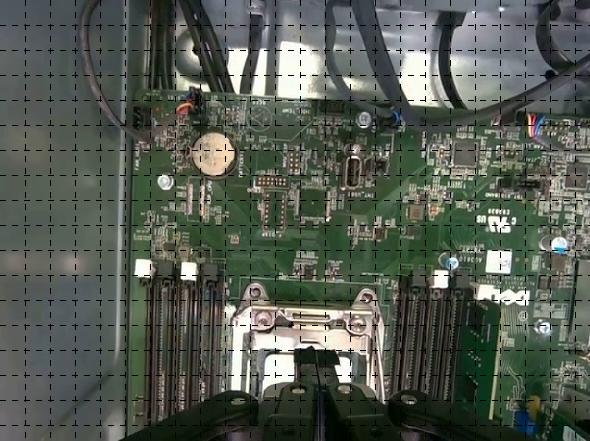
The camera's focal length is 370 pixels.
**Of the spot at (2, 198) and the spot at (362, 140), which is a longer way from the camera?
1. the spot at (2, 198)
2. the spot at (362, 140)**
2

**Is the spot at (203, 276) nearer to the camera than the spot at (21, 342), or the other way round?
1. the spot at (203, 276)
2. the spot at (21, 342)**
2

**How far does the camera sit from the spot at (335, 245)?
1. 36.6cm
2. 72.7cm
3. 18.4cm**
3

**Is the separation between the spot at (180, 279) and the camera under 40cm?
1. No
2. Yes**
2

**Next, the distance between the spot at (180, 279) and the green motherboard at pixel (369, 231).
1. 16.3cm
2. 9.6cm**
2

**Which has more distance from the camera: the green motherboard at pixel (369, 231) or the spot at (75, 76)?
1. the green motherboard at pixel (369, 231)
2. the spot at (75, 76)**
1

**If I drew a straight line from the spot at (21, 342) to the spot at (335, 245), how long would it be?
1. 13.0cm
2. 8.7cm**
1

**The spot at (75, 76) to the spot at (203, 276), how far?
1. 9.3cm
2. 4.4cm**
1

